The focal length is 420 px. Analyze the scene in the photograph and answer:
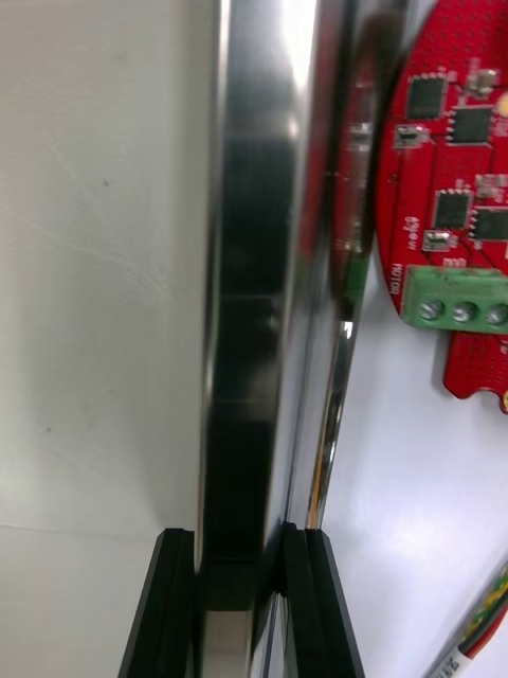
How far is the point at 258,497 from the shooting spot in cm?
6.7

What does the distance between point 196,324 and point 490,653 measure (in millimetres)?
124

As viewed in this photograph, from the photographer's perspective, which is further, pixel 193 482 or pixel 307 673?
pixel 193 482

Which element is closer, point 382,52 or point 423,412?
point 382,52

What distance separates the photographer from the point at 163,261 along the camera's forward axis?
0.281 feet

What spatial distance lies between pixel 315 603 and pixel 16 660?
118 mm

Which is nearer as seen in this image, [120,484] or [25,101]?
[25,101]

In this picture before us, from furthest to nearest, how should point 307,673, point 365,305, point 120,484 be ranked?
1. point 120,484
2. point 365,305
3. point 307,673

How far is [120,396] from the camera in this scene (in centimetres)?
9.7

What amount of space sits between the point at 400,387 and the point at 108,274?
0.219ft

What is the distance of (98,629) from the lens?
0.125 meters

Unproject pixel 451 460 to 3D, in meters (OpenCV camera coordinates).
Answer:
(0.048, 0.028, 0.096)

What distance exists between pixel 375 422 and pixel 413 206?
0.153ft

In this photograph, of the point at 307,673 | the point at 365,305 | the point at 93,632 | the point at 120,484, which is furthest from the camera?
the point at 93,632

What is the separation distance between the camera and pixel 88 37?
0.073 m

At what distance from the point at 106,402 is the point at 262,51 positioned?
77 millimetres

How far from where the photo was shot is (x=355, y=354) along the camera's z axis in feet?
0.291

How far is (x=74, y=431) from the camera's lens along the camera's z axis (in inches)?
3.97

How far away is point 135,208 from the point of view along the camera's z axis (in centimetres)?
8.2

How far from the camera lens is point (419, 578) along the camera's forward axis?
0.109 meters

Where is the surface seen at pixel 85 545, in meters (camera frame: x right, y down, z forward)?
(-0.044, 0.056, 0.113)

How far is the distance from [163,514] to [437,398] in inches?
2.88

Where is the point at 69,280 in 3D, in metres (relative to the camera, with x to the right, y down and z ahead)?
(-0.037, -0.012, 0.088)
